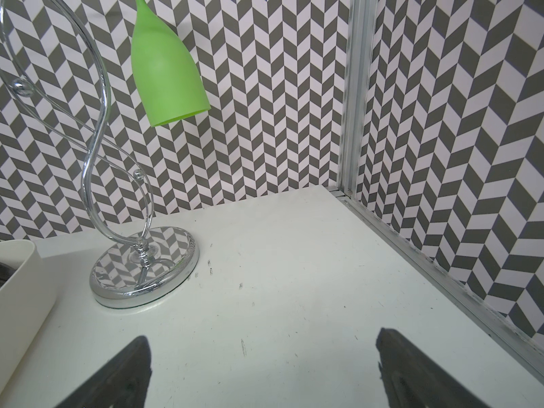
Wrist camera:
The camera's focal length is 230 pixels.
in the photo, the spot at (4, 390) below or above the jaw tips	below
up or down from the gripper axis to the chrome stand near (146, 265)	down
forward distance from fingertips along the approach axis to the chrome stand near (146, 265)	18.8 cm
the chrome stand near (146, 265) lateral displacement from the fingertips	13.9 cm to the left
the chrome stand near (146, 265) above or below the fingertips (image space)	above
